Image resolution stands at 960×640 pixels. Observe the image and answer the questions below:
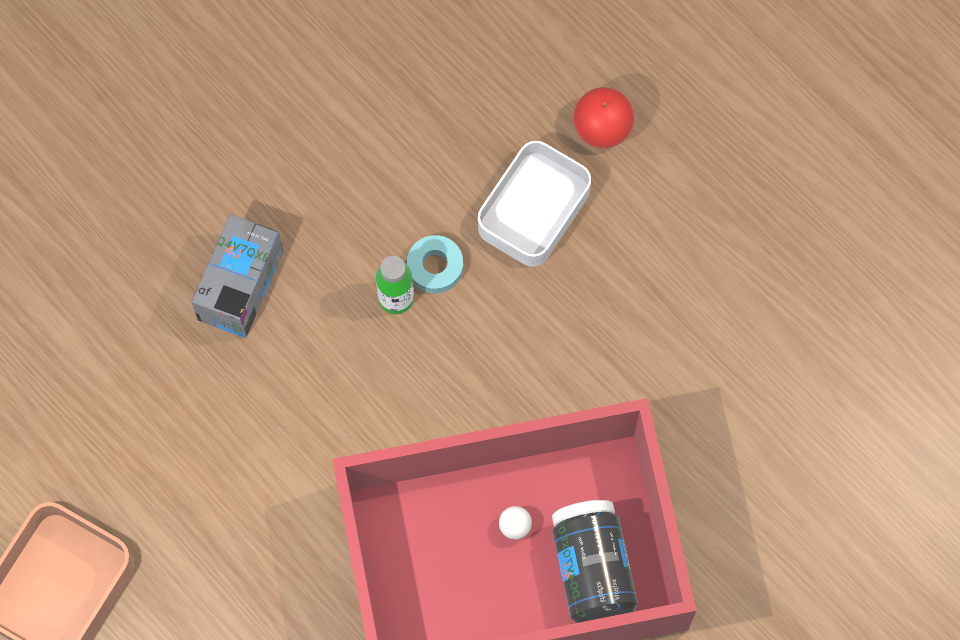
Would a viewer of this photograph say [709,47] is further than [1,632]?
Yes

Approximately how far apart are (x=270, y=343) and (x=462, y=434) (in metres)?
0.308

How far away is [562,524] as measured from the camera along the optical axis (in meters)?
2.938

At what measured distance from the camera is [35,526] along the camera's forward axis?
2.999 m

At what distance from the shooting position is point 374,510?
3.014 metres

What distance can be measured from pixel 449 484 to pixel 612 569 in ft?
0.793

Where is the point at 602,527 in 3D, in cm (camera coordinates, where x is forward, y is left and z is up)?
(292.7, -14.5, -24.5)

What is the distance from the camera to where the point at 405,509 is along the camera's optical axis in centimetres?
301.5

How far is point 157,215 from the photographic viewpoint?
3.135 metres

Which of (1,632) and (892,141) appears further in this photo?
(892,141)

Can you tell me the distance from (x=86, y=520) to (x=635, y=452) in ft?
2.197

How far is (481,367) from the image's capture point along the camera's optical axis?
307.3 centimetres

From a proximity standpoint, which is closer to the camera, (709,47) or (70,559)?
(70,559)

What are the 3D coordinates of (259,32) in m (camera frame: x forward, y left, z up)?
(3.212, 0.286, 0.373)

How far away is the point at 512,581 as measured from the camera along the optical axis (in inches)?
117.60

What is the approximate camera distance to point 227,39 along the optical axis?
3209mm

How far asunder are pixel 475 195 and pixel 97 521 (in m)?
0.625
